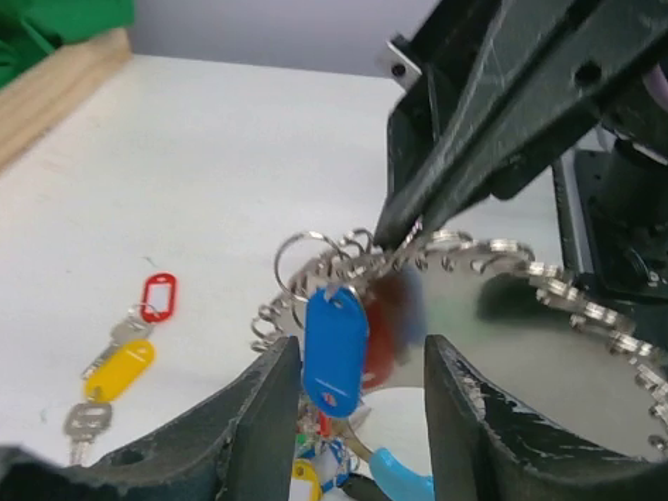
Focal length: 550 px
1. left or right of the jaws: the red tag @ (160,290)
I'm going with left.
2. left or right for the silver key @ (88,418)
Left, judging by the image.
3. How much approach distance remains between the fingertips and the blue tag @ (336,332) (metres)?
Looks like 0.009 m.
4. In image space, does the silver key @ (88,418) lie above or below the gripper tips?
The silver key @ (88,418) appears below the gripper tips in the photo.
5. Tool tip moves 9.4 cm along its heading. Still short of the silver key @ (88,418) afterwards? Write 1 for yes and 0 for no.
0
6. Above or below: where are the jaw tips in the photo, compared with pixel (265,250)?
The jaw tips appear below pixel (265,250) in the photo.
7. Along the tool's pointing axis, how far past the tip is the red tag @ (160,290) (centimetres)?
Approximately 16.3 cm.
